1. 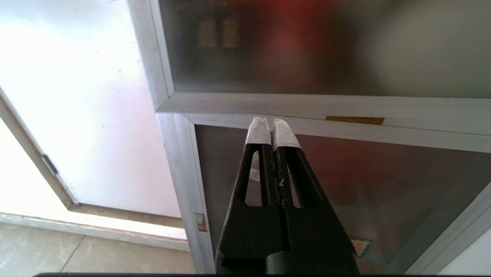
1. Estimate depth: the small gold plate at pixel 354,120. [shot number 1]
Around 40.3 centimetres.
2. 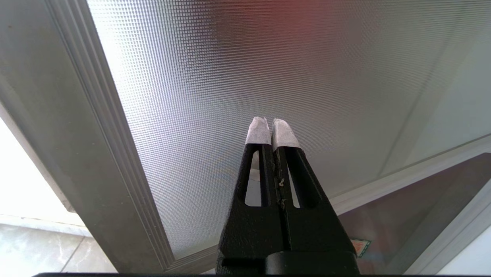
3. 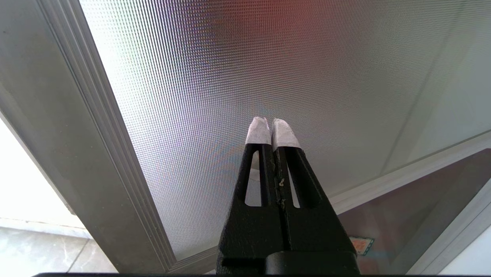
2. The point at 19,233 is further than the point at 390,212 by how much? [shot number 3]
Around 71.3 centimetres.
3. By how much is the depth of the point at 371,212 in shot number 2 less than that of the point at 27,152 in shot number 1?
36.7 centimetres.
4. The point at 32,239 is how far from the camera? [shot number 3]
Around 123.5 centimetres.
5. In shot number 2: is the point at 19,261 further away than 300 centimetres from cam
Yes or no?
No.
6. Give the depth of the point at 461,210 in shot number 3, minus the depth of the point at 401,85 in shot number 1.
12.9 centimetres.
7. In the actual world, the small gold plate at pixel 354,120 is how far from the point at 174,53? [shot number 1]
Around 29.6 centimetres.
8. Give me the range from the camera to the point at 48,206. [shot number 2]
Around 112.9 centimetres.
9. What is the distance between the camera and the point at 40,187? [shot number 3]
Around 103.7 centimetres.
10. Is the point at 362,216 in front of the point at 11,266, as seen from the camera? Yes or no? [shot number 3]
Yes.
